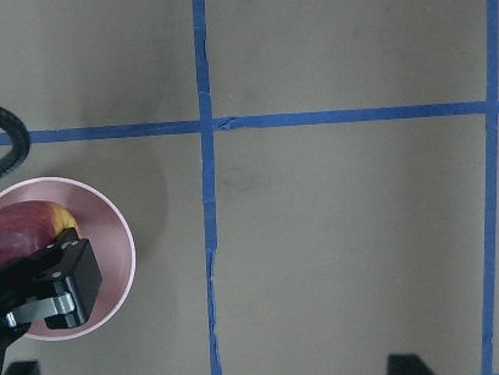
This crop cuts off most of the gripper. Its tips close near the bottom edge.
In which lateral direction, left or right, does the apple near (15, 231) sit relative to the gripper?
Left
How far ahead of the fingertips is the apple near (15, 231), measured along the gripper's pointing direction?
16.1 cm
